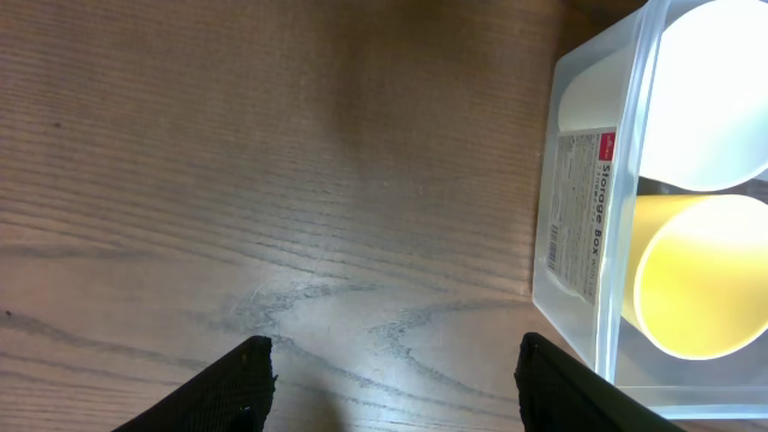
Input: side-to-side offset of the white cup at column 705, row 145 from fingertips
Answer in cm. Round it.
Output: 14 cm right to line up with the white cup at column 705, row 145.
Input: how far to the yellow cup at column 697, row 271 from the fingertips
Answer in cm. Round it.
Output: My estimate: 19 cm.
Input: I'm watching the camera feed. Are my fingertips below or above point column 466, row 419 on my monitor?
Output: The fingertips appear above point column 466, row 419 in the image.
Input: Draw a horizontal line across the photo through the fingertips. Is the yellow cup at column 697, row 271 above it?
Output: Yes.
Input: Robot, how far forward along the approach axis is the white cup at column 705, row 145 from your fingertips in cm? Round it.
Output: Around 10 cm to go.
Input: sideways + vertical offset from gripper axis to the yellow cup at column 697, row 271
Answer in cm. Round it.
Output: The in-plane displacement from the gripper axis to the yellow cup at column 697, row 271 amounts to 16 cm right and 4 cm down.
